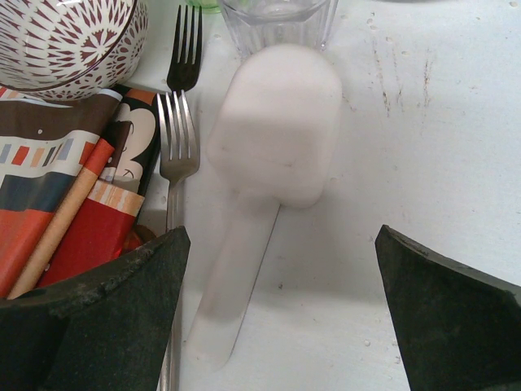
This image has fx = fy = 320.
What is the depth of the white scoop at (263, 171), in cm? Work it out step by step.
Real size ≈ 18.0 cm
Edge pixels: (213, 369), (296, 46)
Size in the image = √((296 - 213)² + (369 - 46)²) = 333 px
Depth = focal length · real size / size in the image = 320 · 18.0 / 333 = 17.3 cm
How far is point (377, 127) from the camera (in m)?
0.20
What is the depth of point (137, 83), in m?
0.23
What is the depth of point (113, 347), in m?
0.08
